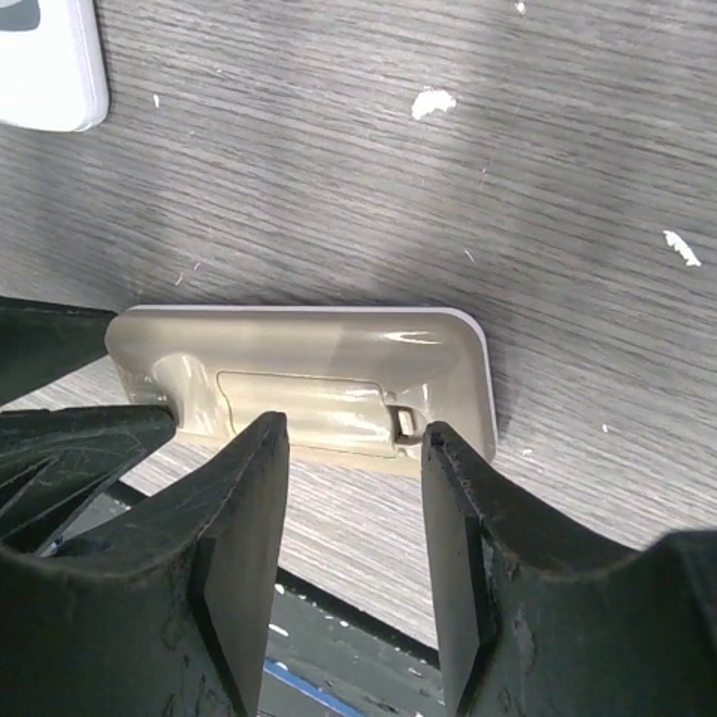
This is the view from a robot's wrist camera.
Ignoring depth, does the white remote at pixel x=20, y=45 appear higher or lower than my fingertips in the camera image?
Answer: The white remote at pixel x=20, y=45 is higher in the camera image.
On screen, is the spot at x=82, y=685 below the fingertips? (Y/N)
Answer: Y.
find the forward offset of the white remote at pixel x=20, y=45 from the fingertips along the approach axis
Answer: Something like 95 mm.
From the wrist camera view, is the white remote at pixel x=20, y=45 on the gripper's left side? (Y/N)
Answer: Y
